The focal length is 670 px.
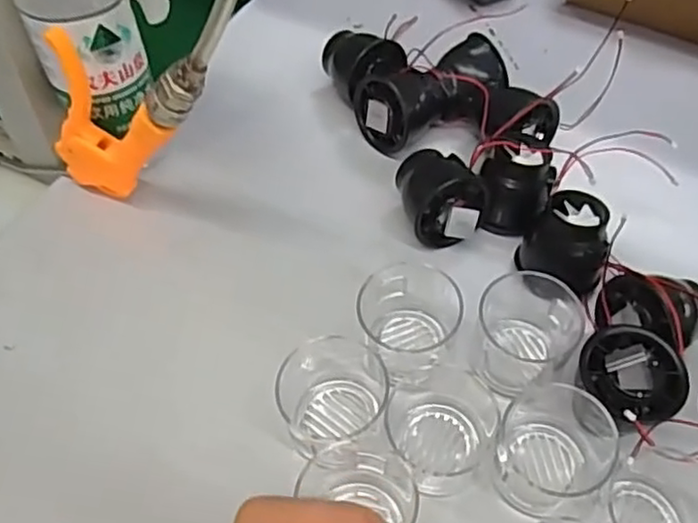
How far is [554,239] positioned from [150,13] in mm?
304

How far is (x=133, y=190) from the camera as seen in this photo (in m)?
0.49

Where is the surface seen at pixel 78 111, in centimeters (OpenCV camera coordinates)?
(-16.8, -9.3, 43.9)

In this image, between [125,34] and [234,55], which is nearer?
[125,34]

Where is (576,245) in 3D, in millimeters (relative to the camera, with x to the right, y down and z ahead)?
(146, -10, 421)

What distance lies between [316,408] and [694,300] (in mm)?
238

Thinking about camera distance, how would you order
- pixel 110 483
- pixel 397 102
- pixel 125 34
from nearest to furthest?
pixel 110 483 → pixel 125 34 → pixel 397 102

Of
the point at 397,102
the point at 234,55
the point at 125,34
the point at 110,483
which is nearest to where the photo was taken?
the point at 110,483

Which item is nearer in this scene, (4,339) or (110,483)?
(110,483)

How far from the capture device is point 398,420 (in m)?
0.39

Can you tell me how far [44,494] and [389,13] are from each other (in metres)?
0.48

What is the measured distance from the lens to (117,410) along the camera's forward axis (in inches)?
16.37

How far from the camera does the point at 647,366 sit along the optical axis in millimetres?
360

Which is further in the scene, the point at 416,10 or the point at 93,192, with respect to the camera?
the point at 416,10

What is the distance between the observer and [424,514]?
36.7 cm

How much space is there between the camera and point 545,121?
1.624ft

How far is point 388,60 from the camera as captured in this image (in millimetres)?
524

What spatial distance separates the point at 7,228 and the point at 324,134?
0.770 feet

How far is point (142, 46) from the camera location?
45.8 centimetres

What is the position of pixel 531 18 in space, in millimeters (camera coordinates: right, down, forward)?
(171, -225, 624)

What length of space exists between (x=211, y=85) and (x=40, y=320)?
0.743 feet

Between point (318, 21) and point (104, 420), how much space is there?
398 mm

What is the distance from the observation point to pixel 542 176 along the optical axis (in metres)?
0.45
